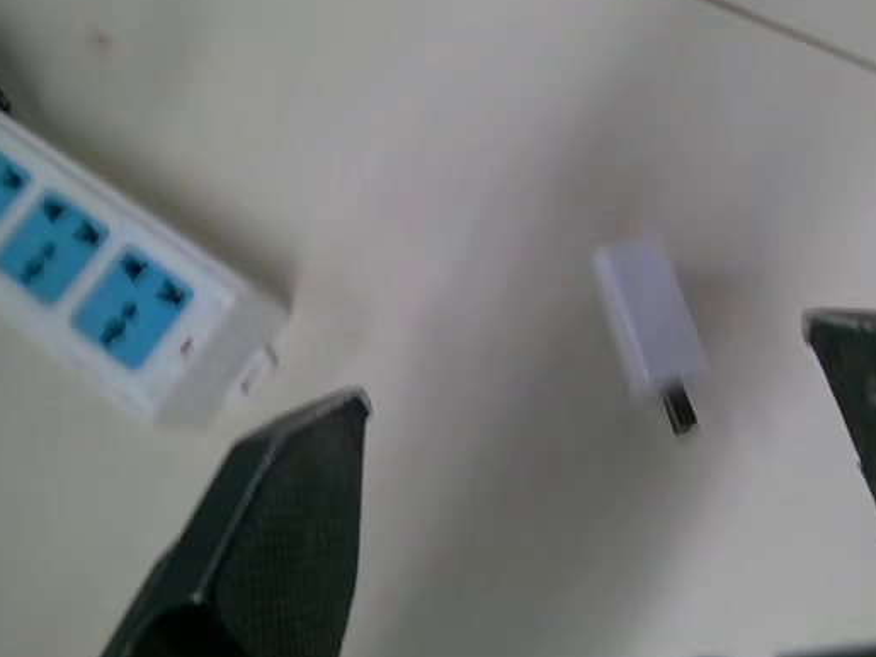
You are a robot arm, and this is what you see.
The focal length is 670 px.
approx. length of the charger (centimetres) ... 7
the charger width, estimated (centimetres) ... 3
